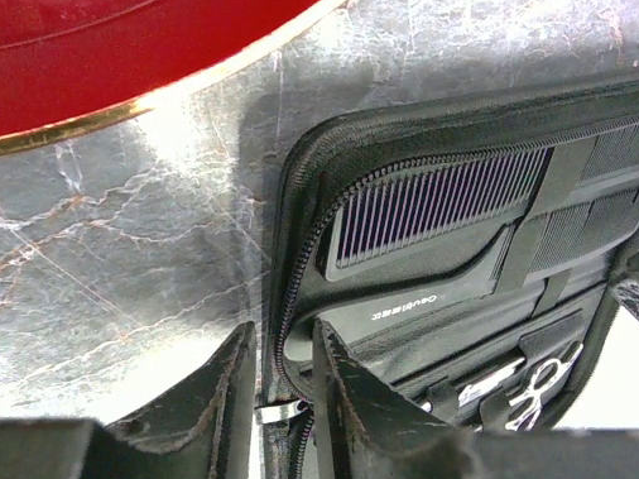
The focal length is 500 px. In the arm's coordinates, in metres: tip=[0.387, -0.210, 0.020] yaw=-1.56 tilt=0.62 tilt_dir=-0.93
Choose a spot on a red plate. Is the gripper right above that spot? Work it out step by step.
Red plate: at (67, 42)
Where the gripper would land: (283, 333)
Gap right in the image: about -0.044 m
Gap up in the image: about 0.082 m
Image right, in the arm's axes = (cos(yaw), sin(yaw)) = (cos(-1.56), sin(-1.56)) = (0.011, -1.000)
Image up, in the arm's axes = (-sin(yaw), cos(yaw)) = (1.000, 0.011)
Move = gap right * image right + gap up * image up = -0.044 * (0.011, -1.000) + 0.082 * (1.000, 0.011) = (0.082, 0.045) m
Target = tip + move = (0.387, -0.210) + (0.082, 0.045) = (0.469, -0.165) m
Distance to move = sqrt(0.082^2 + 0.045^2) = 0.094 m
Lined up (within 0.02 m)? 0.094 >= 0.02, so no
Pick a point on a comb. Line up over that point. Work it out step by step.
Comb: at (433, 206)
Where the gripper would land: (283, 333)
Gap right in the image: about 0.045 m
Gap up in the image: about 0.035 m
Image right, in the arm's axes = (cos(yaw), sin(yaw)) = (cos(-1.56), sin(-1.56)) = (0.011, -1.000)
Image up, in the arm's axes = (-sin(yaw), cos(yaw)) = (1.000, 0.011)
Move = gap right * image right + gap up * image up = 0.045 * (0.011, -1.000) + 0.035 * (1.000, 0.011) = (0.035, -0.045) m
Target = tip + move = (0.387, -0.210) + (0.035, -0.045) = (0.422, -0.255) m
Distance to move = sqrt(0.035^2 + (-0.045)^2) = 0.057 m
Already lined up (within 0.02 m)? 0.057 >= 0.02, so no
